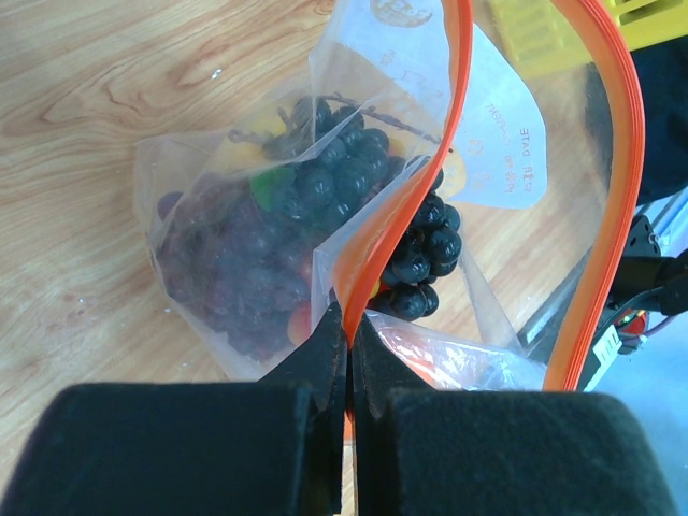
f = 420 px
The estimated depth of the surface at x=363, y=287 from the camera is 114 mm.
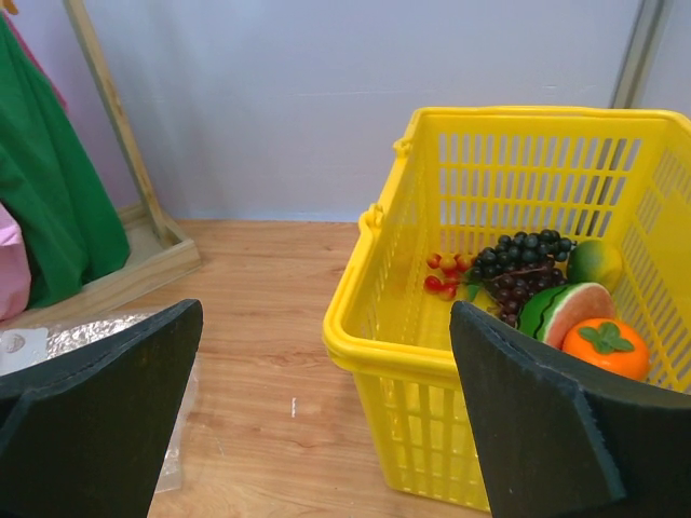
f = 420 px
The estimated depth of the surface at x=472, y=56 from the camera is 634 mm.
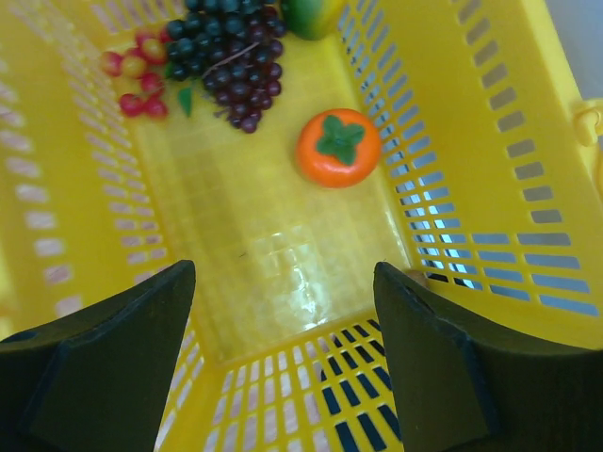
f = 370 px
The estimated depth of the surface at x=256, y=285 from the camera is 400 mm.
